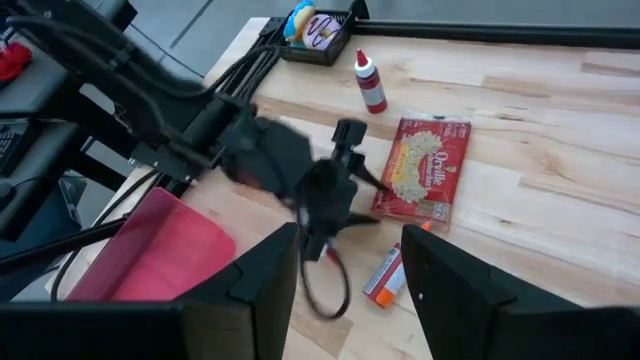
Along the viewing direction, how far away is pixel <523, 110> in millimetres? Around 457 millimetres
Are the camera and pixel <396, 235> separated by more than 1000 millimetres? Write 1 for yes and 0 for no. 0
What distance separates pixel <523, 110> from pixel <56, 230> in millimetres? Around 1600 millimetres
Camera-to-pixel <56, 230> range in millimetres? Around 1281 millimetres
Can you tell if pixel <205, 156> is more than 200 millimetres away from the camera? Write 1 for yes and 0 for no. 1
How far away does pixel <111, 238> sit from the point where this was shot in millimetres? Around 539 millimetres
